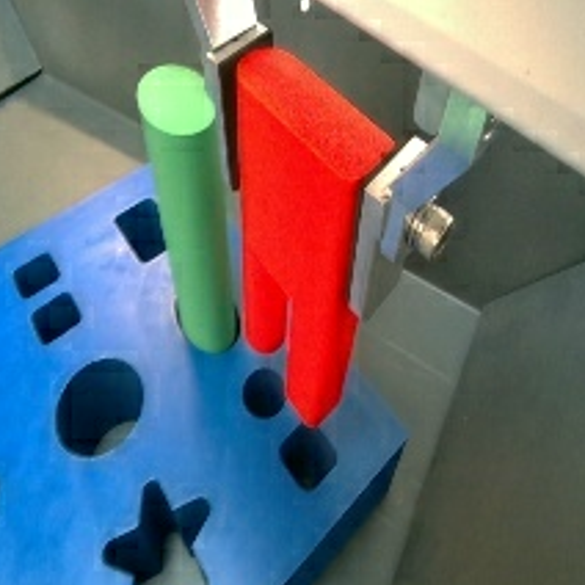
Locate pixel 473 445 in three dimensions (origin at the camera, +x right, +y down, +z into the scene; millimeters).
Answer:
(97, 62, 231)

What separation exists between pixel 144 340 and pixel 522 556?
0.637 ft

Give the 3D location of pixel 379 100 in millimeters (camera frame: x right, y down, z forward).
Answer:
(59, -97, 295)

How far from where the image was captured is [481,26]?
7.2 cm

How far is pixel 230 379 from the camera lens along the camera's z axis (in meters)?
0.220

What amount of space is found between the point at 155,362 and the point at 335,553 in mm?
118

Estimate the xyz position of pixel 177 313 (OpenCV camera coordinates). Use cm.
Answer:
(-6.5, 0.9, 24.3)

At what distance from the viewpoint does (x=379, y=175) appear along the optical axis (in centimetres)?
10.3

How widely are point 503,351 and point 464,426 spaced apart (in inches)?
1.79

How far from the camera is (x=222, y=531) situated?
0.596 ft

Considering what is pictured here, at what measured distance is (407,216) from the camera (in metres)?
0.102

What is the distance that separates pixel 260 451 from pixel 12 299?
0.163 m

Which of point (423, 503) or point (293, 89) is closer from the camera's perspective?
point (293, 89)

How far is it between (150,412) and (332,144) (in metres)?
0.148

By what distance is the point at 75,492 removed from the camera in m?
0.188

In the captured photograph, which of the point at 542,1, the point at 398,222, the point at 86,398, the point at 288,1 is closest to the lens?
the point at 542,1

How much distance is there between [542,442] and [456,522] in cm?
4.9

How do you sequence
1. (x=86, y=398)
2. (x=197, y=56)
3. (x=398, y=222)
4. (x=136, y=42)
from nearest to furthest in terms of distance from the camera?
(x=398, y=222)
(x=86, y=398)
(x=197, y=56)
(x=136, y=42)

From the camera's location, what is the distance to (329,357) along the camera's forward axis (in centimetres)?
14.5

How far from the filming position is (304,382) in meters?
0.161

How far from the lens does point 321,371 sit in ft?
0.490

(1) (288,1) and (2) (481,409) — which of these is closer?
(2) (481,409)

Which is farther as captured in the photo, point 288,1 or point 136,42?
point 136,42
